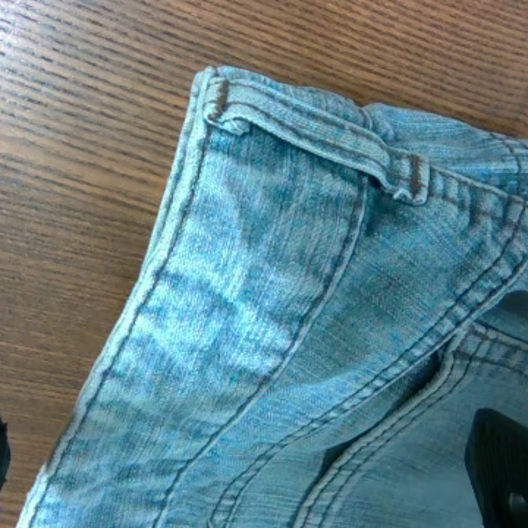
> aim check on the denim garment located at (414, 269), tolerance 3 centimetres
no
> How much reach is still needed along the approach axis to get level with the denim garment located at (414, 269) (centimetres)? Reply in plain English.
The approach-axis offset between the TCP and the denim garment located at (414, 269) is 4.3 centimetres.
